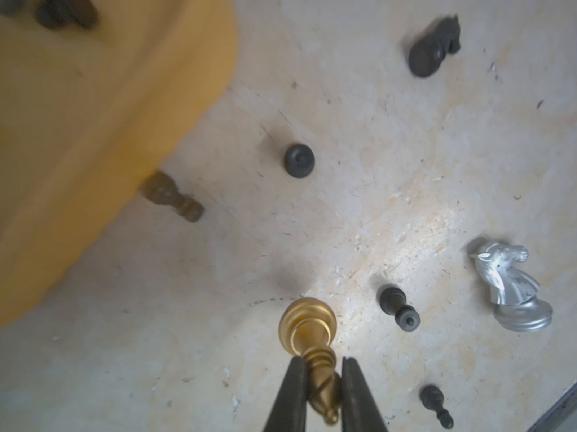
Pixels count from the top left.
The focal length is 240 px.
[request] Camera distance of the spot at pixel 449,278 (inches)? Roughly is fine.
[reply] Looking through the camera, the spot at pixel 449,278 is about 6 in away.
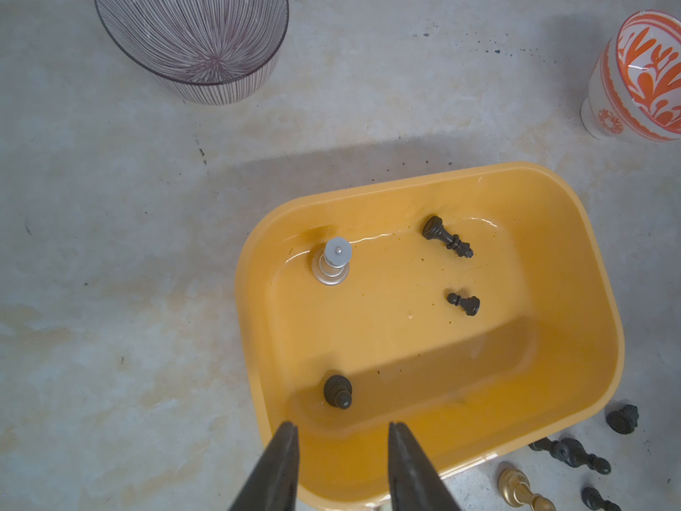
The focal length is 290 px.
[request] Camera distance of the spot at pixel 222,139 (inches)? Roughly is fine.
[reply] Looking through the camera, the spot at pixel 222,139 is about 9 in away.
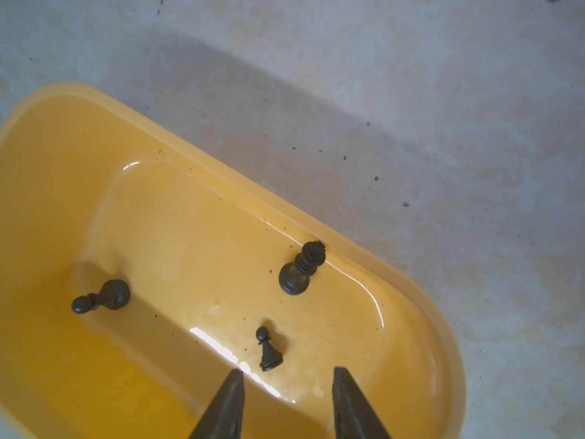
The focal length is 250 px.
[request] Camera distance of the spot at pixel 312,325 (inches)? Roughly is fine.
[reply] Looking through the camera, the spot at pixel 312,325 is about 6 in away.
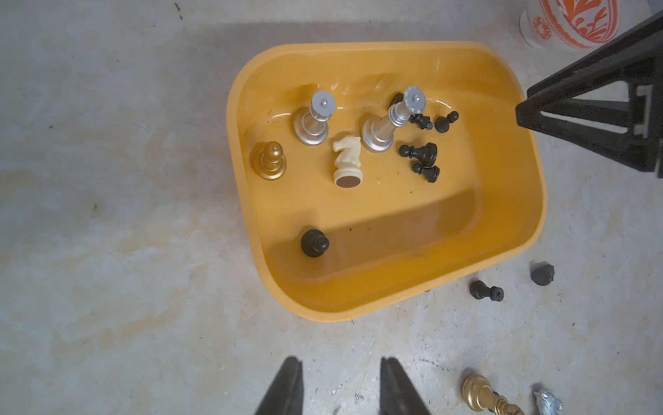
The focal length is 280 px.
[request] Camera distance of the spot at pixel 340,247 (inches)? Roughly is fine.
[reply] Looking through the camera, the spot at pixel 340,247 is about 9 in away.
